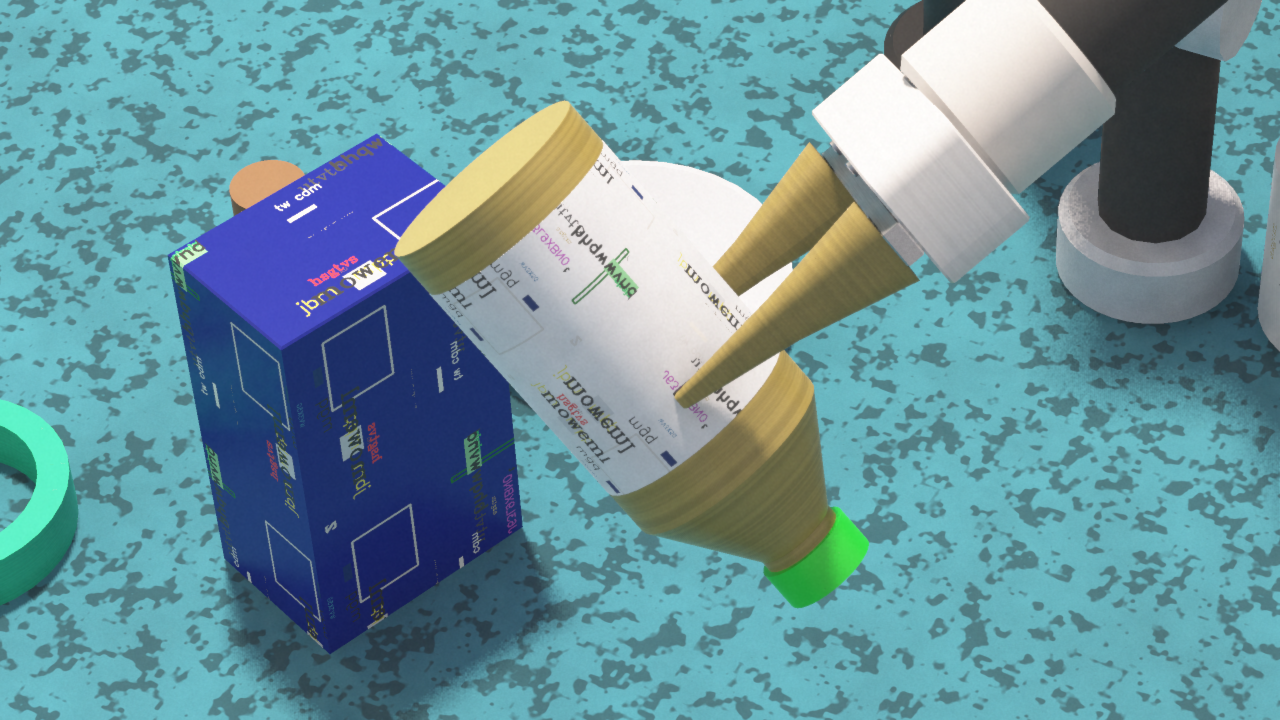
The point at (1242, 34) and the bottle located at (623, 346) sit about 48 cm from each other.
Looking at the box located at (341, 399) and the bottle located at (623, 346), what sits nearer the lens is the bottle.
Of the two, the point at (265, 533) and the point at (778, 349), the one nearest the camera is the point at (778, 349).
From the lens, the point at (500, 562) is about 138 cm away.
